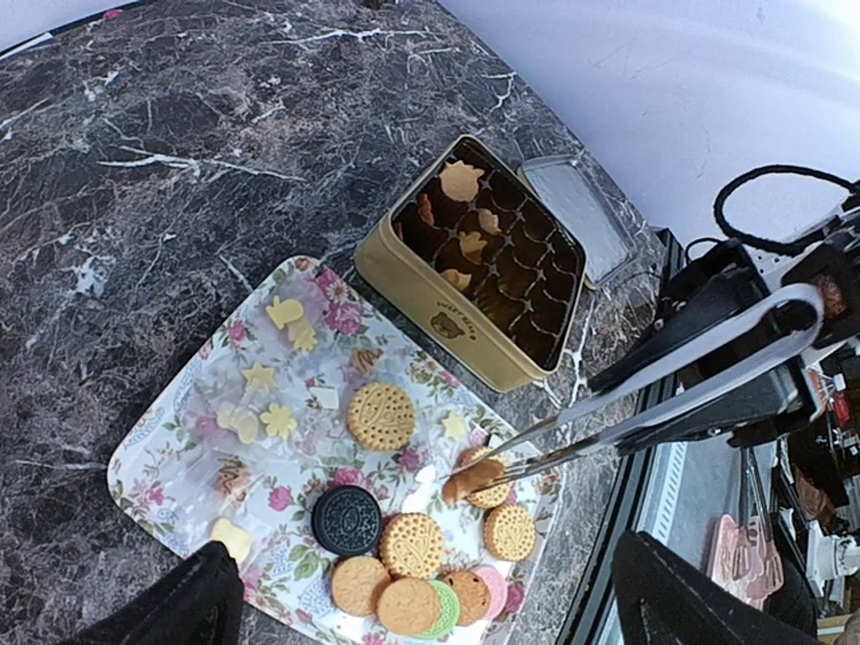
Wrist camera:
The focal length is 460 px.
Which way should the camera pan to push the flowered tray at pixel (163, 473) out of the frame as quickly as possible: left or right? Format: JSON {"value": "right"}
From the camera's view, if a tape measure were pulled out from the gripper to reach the golden cookie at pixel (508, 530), which way would it extend, left or right? Format: JSON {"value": "right"}
